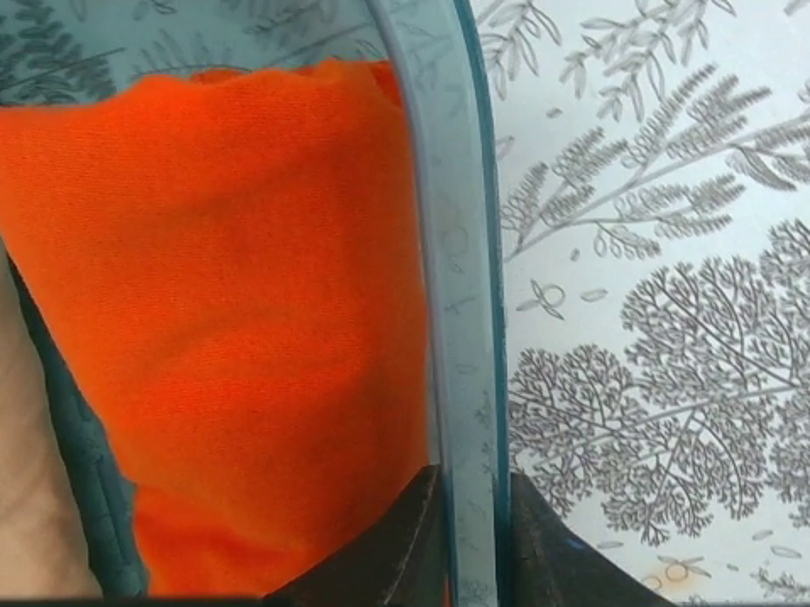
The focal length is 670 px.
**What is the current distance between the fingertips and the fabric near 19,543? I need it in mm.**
Distance is 147 millimeters.

